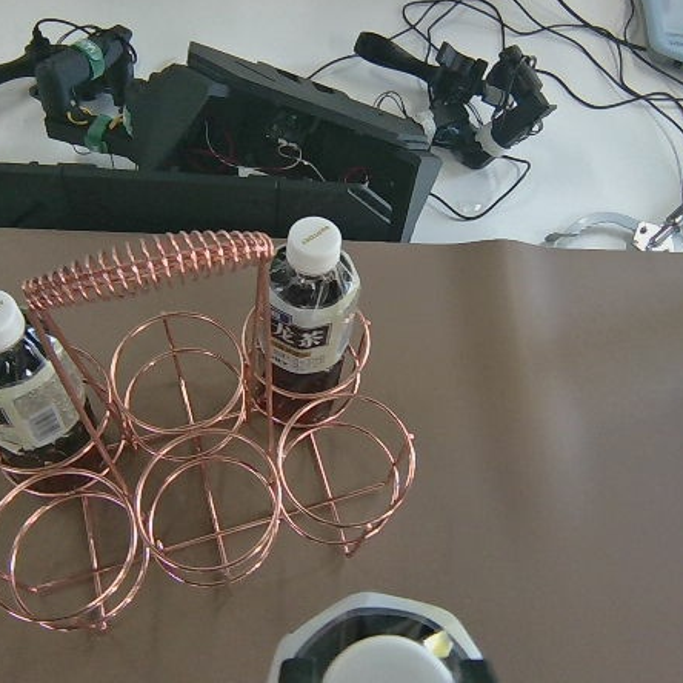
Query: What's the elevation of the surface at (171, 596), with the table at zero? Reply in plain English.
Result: It's 0.0 cm up.
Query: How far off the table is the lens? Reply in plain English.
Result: The camera is at 55.5 cm.
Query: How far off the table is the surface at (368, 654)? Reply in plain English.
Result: Its height is 37.5 cm.
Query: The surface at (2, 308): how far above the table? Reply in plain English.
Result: Its height is 21.4 cm.
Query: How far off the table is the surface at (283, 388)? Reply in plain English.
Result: Its height is 9.1 cm.
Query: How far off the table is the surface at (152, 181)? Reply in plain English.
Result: Its height is 4.8 cm.
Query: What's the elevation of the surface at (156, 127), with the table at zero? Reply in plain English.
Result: It's 5.5 cm up.
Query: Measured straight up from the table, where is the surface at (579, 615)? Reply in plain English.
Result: It's 0.0 cm up.
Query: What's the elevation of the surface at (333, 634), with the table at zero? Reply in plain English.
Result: Its height is 35.8 cm.
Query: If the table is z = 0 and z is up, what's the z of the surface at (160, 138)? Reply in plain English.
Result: It's 5.1 cm up.
